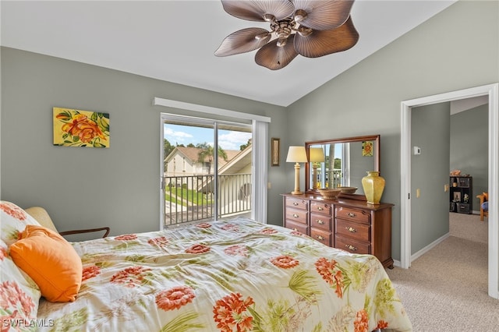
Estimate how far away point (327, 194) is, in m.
3.389
